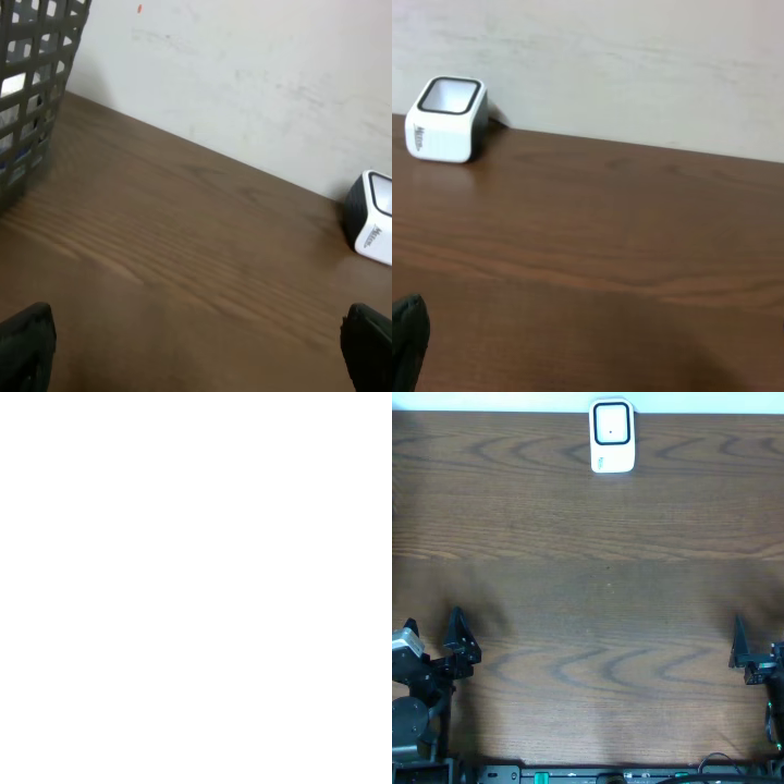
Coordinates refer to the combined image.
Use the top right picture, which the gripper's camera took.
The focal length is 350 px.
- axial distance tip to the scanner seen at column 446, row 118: 380 mm
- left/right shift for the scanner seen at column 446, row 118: left by 201 mm
